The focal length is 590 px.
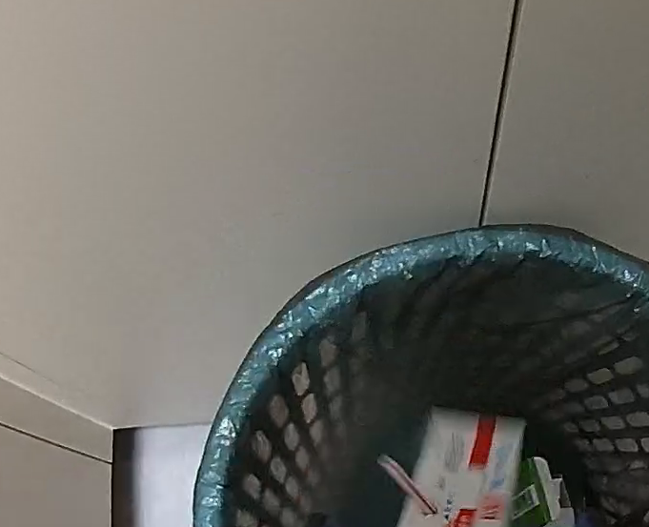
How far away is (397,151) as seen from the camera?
243mm

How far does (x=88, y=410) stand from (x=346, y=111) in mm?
523

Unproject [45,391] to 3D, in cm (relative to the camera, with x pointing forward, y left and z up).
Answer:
(54.7, 29.3, -11.3)

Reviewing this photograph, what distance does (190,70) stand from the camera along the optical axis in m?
0.200

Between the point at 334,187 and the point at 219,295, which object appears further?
the point at 219,295

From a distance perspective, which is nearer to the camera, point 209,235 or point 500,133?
point 500,133

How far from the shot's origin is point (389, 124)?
22.8 cm

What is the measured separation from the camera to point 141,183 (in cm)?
25.9

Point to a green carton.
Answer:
(540,506)

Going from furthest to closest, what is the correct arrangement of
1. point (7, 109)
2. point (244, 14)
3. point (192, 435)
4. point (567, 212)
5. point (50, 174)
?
point (192, 435), point (567, 212), point (50, 174), point (7, 109), point (244, 14)

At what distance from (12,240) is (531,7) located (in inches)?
10.68

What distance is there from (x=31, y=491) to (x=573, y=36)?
591 millimetres

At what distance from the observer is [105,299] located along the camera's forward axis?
36.5 cm

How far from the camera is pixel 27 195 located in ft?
0.848

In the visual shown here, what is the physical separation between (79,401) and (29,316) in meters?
0.237

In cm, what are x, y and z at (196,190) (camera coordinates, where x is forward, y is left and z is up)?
(26.6, 5.9, 3.5)

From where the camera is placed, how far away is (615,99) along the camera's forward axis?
0.665ft

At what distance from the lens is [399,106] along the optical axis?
218 millimetres
